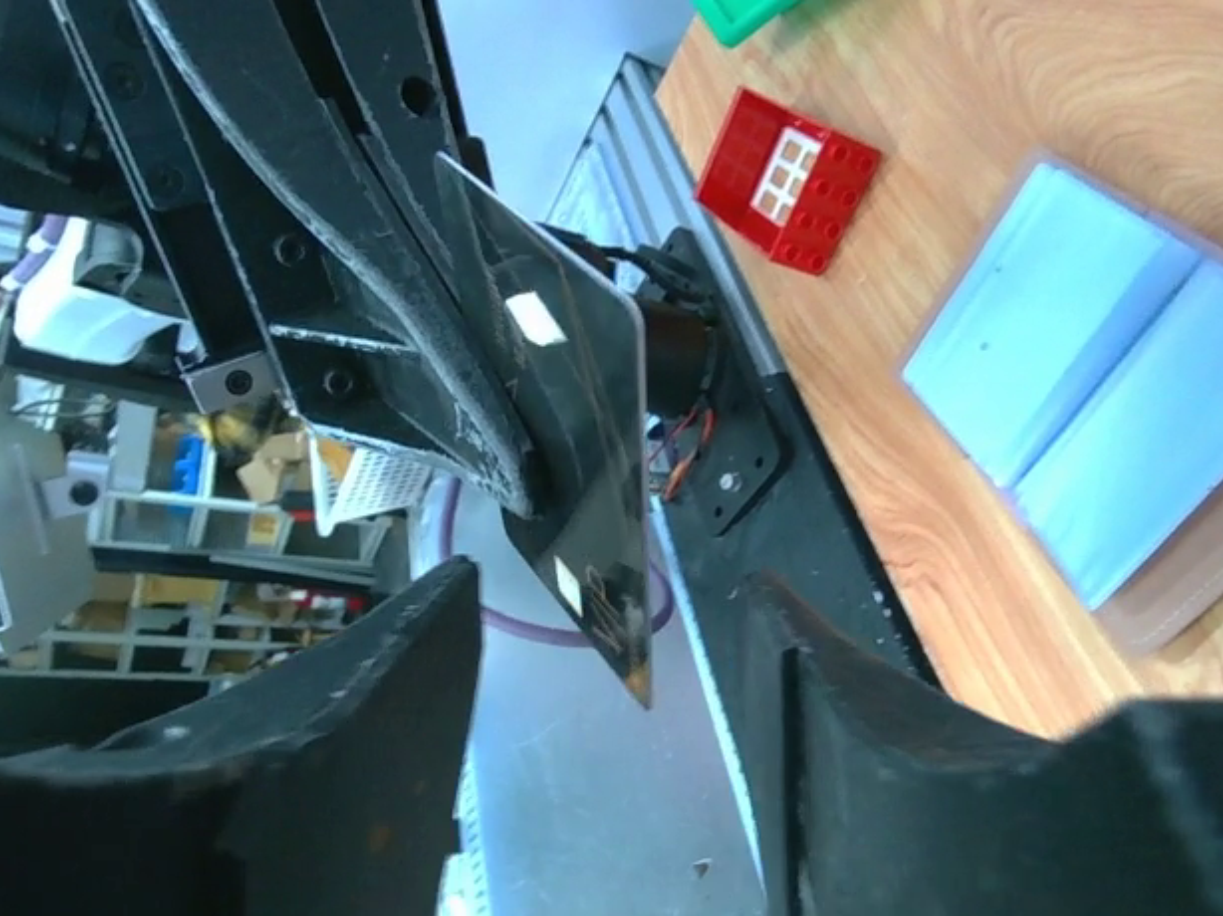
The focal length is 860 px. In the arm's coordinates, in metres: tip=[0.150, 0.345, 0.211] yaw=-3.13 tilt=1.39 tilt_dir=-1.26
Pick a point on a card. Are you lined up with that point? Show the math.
Card: pixel (572, 407)
Where the gripper would land if lowered vertically: (606, 576)
Gap right in the picture: about 0.018 m (measured parallel to the ground, though from here the point appears left of the landing spot)
Gap up in the picture: about 0.022 m
Picture right, in the arm's axes = (cos(yaw), sin(yaw)) = (cos(-3.13), sin(-3.13)) = (-1.000, -0.012)
Picture up, in the arm's axes = (-sin(yaw), cos(yaw)) = (0.012, -1.000)
Move = gap right * picture right + gap up * picture up = 0.018 * (-1.000, -0.012) + 0.022 * (0.012, -1.000) = (-0.018, -0.022) m
Goal = tip + move = (0.150, 0.345) + (-0.018, -0.022) = (0.132, 0.323) m
Distance to move = sqrt((-0.018)^2 + (-0.022)^2) = 0.028 m
Lined up (within 0.02 m)? 0.028 >= 0.02, so no
